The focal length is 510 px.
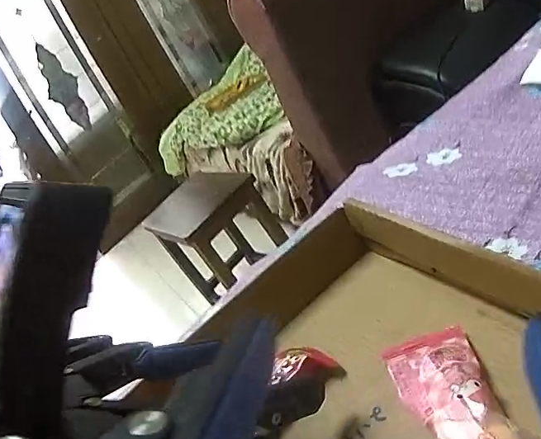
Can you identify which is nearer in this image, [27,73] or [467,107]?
[467,107]

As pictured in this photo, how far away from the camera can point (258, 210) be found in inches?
55.49

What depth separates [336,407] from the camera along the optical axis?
9.58 inches

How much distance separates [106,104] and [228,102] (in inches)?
41.28

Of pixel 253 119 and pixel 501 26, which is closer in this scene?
pixel 501 26

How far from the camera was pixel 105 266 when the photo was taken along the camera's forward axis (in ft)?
9.484

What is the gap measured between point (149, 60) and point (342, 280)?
302.5 centimetres

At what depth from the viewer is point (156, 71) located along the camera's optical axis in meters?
3.085

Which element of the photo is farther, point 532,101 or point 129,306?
point 129,306

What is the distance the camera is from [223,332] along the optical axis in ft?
1.002

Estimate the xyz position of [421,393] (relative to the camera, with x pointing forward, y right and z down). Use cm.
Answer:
(20.4, 6.2, 7.6)

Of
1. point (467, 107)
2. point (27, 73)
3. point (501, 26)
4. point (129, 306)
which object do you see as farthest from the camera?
point (27, 73)

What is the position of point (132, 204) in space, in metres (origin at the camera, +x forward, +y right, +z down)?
(3.100, -0.870, -0.085)

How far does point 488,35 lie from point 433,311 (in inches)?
46.42

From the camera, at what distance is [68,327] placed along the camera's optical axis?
149 millimetres

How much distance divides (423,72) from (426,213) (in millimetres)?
979

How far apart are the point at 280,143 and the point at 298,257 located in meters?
1.361

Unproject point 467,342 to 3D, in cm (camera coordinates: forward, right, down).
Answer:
(21.6, 8.8, 5.8)

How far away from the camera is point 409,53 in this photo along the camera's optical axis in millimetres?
1264

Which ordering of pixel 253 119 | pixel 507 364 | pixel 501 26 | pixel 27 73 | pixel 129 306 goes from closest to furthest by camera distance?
pixel 507 364
pixel 501 26
pixel 253 119
pixel 129 306
pixel 27 73

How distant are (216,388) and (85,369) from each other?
0.152 m

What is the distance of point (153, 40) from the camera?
3.028 metres

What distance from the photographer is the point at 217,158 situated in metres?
2.137
